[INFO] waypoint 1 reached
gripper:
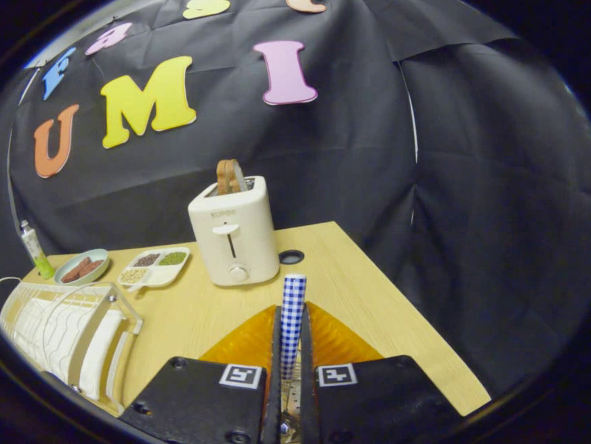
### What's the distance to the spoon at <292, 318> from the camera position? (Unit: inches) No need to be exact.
Along the camera's viewing axis, the spoon at <292, 318> is 4 inches out.

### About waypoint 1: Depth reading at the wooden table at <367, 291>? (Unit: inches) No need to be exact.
From where the picture was taken, the wooden table at <367, 291> is about 12 inches away.

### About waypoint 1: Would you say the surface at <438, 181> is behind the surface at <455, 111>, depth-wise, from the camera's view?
Yes.

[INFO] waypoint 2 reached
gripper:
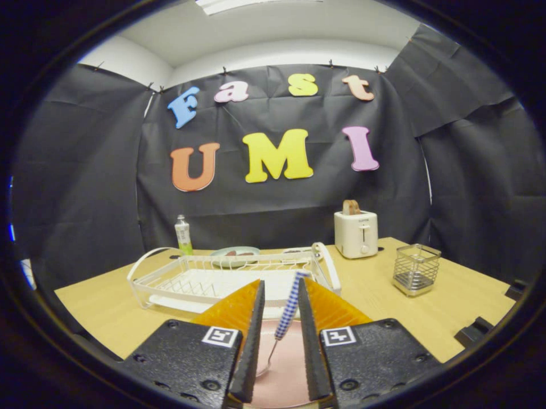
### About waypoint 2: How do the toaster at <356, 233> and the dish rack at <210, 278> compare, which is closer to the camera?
Measured from the camera, the closer of the toaster at <356, 233> and the dish rack at <210, 278> is the dish rack.

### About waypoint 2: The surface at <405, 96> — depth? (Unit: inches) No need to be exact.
Seen from the camera, the surface at <405, 96> lies at a depth of 30 inches.

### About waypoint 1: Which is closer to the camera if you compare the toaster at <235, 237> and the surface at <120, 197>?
The nearer to the camera, of the toaster at <235, 237> and the surface at <120, 197>, is the toaster at <235, 237>.

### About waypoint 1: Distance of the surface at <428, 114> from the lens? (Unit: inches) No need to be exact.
The z-distance from the camera to the surface at <428, 114> is 21 inches.

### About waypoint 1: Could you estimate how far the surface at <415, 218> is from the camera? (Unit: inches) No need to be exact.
From where the picture was taken, the surface at <415, 218> is about 29 inches away.

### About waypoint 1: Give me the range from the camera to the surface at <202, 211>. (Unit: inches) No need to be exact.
From where the picture was taken, the surface at <202, 211> is about 11 inches away.

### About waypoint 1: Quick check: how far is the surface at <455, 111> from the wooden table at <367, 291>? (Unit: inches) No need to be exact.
Measured in 3D, the distance from the surface at <455, 111> to the wooden table at <367, 291> is 24 inches.

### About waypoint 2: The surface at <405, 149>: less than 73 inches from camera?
Yes.

